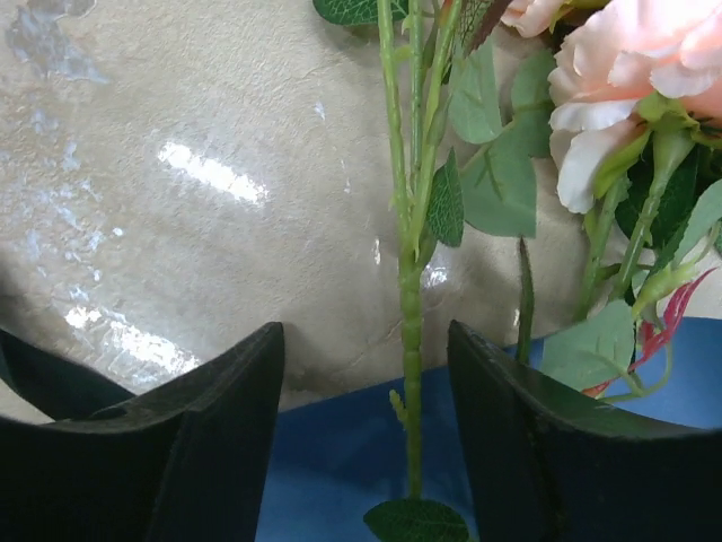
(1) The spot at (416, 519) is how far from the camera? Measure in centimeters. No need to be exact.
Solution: 14 cm
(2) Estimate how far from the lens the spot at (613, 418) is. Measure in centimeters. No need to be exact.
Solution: 7 cm
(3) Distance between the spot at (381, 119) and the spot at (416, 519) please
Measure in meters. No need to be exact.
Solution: 0.13 m
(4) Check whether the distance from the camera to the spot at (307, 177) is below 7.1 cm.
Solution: no
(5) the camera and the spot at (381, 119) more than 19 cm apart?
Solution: no
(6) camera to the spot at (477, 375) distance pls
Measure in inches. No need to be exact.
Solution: 4 in
